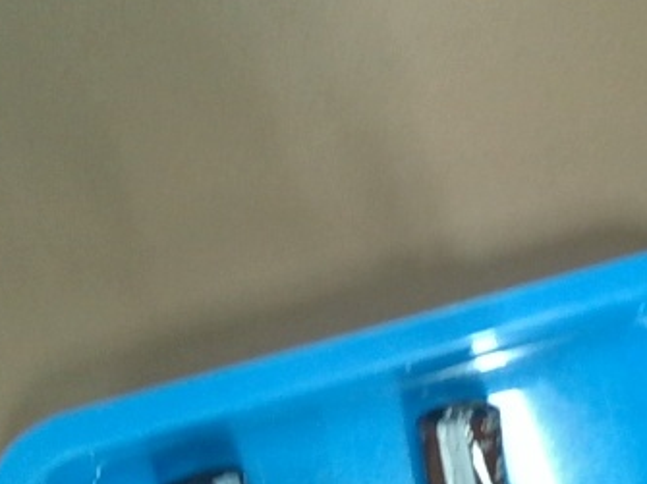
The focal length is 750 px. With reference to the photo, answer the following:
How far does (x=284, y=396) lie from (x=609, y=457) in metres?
0.124

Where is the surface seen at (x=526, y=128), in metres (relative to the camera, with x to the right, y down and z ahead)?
(0.074, -0.042, 0.266)

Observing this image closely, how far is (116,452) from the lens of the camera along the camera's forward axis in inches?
9.75

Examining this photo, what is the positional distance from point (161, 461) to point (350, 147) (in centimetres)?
12.9

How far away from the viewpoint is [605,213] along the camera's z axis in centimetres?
26.5

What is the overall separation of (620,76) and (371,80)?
92 millimetres

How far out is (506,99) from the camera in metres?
0.266

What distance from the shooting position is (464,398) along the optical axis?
0.869 feet

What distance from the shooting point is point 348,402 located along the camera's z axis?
0.877ft

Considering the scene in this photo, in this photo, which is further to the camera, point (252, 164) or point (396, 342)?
point (252, 164)

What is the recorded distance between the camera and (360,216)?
269 mm

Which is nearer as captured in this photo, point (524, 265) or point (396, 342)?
point (396, 342)

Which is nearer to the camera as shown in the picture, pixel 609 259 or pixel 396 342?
pixel 396 342

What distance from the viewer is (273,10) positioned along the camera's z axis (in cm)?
27.1

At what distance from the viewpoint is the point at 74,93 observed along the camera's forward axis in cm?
27.4

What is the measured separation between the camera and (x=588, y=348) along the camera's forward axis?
26.3 centimetres

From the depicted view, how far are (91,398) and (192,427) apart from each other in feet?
0.168

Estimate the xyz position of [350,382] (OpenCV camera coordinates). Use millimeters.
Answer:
(9, 45, 238)

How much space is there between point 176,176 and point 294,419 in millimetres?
95

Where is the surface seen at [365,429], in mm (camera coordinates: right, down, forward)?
(15, 67, 267)

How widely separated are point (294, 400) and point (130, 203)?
0.301ft
